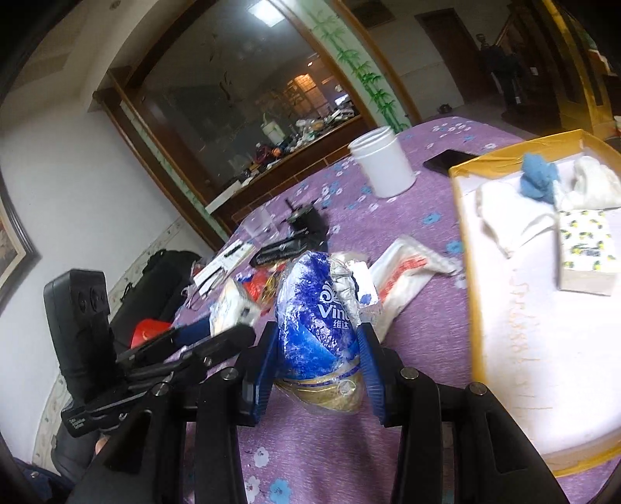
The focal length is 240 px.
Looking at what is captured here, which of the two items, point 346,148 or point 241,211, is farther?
point 241,211

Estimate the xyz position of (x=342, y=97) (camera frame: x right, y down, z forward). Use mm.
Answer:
(150, -970, 1111)

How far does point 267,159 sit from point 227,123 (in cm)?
44.2

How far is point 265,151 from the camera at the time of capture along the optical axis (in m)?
1.353

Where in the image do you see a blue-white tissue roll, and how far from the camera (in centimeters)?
(318,321), 10.5 centimeters

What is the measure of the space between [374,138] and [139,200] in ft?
6.360

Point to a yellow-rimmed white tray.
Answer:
(462, 201)

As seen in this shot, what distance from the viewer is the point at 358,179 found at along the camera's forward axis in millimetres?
540

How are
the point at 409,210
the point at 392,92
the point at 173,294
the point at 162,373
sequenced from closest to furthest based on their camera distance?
the point at 162,373 < the point at 409,210 < the point at 392,92 < the point at 173,294

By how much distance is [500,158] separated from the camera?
213mm

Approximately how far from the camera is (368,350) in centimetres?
9.0

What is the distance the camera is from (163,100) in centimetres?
119.7

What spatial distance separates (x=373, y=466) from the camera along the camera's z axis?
11.1 cm

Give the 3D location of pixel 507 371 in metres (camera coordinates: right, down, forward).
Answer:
(0.124, 0.068, 0.107)

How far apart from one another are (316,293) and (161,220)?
6.704 ft

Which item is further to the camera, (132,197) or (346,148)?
(132,197)

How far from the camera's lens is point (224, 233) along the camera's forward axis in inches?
72.56

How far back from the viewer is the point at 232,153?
1494 mm

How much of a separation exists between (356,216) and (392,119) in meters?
1.192
